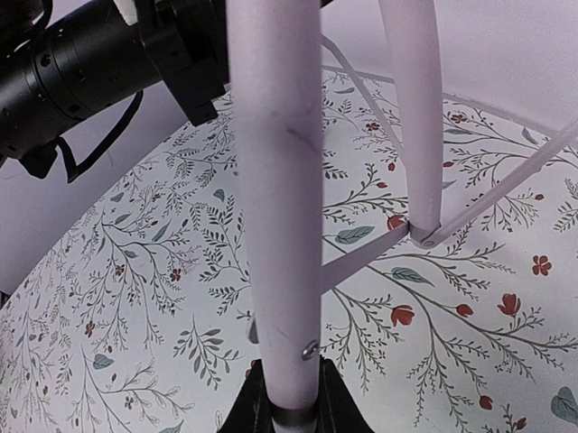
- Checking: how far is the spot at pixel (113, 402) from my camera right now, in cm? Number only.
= 20.5
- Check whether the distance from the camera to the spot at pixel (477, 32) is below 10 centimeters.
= Nope
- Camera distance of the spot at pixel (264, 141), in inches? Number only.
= 1.6
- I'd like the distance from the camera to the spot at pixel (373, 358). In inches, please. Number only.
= 6.8
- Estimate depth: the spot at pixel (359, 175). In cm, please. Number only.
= 27.3
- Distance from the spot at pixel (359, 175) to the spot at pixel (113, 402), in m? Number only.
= 0.305
